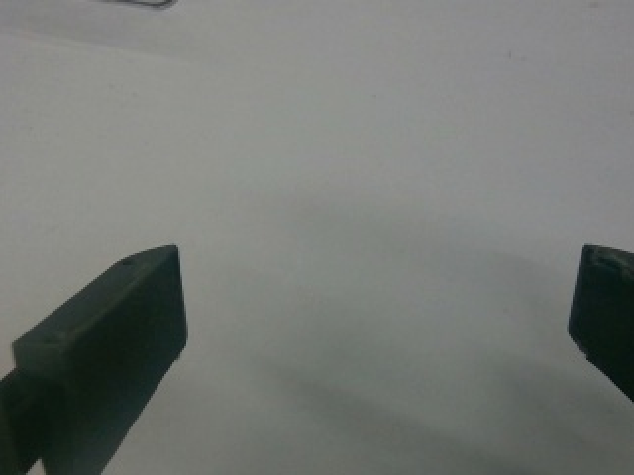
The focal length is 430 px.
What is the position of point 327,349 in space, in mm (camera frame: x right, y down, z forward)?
(3, 32, 125)

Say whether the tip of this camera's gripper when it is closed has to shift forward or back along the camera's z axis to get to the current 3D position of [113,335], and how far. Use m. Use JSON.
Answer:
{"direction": "back", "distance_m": 0.044}

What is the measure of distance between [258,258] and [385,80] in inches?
3.69

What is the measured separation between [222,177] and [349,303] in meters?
0.071

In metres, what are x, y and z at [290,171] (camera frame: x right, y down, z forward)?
(-0.010, -0.025, 0.161)

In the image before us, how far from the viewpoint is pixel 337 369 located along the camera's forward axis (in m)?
0.121

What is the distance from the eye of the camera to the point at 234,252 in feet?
0.480

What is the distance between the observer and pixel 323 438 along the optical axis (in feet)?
0.370

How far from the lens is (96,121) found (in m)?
0.192

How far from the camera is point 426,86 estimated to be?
17.3 centimetres

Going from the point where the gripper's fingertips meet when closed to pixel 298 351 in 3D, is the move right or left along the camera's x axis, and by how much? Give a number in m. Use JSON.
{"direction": "left", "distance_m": 0.019}

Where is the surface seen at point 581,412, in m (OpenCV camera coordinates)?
(0.067, 0.045, 0.106)

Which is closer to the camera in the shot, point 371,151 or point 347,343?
point 347,343

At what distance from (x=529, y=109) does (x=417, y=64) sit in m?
0.051

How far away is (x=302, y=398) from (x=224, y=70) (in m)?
0.149

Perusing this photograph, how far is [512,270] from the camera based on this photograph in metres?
0.128

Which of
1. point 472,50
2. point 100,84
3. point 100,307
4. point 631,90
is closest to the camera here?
point 100,307

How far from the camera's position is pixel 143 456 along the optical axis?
118 mm

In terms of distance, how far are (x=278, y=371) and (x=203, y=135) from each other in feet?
0.337

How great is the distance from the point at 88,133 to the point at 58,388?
159 mm

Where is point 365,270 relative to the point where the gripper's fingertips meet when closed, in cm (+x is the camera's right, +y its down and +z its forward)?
(0.2, 0.4, 2.4)

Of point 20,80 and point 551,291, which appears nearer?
point 551,291

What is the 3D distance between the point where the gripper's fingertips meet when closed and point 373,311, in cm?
2.3

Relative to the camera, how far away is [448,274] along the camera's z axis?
131 millimetres

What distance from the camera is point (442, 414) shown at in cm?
11.1

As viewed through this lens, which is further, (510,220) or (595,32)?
(595,32)

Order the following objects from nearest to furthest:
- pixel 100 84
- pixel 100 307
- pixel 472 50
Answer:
pixel 100 307
pixel 472 50
pixel 100 84
